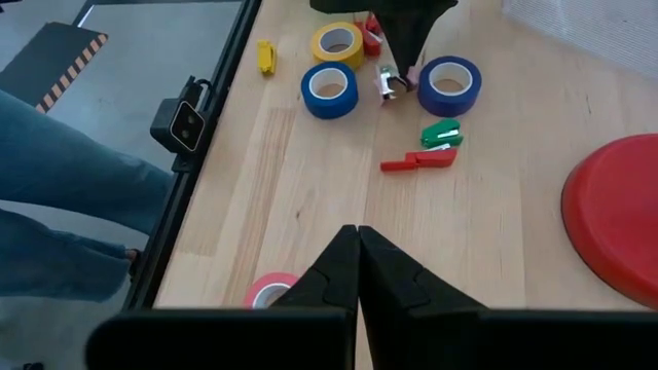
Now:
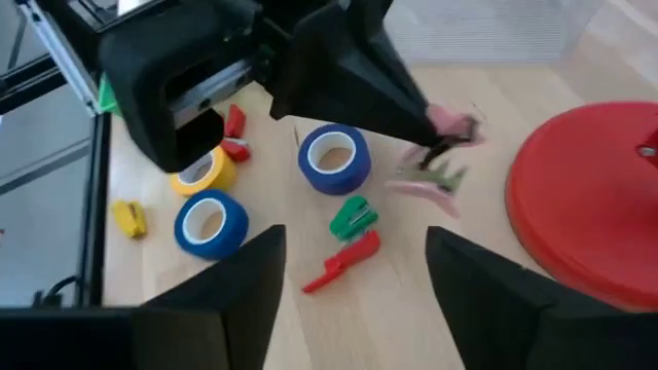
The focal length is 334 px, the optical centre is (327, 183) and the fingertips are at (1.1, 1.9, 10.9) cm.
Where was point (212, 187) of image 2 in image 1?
[344, 62]
